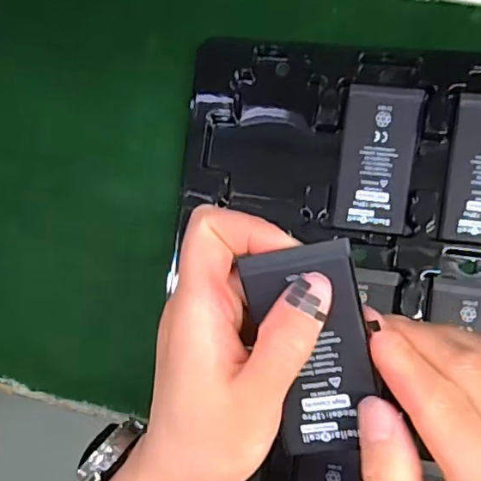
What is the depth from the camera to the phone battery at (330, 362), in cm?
22.4
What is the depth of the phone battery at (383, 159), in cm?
33.6
